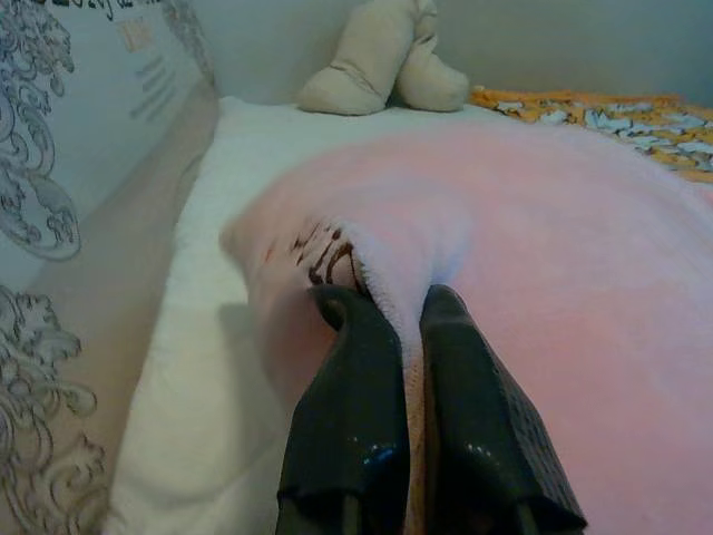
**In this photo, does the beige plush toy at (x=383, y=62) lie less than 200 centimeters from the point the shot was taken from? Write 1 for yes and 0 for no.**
1

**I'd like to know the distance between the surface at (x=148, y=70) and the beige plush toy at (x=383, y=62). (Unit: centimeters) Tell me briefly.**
It's about 62.9 centimeters.

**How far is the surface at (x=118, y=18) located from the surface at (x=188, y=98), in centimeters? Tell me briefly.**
roughly 29.6 centimeters

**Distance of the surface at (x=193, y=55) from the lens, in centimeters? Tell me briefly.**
The camera is 102.5 centimeters from the surface at (x=193, y=55).

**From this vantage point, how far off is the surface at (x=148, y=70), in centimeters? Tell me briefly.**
Looks like 69.2 centimeters.

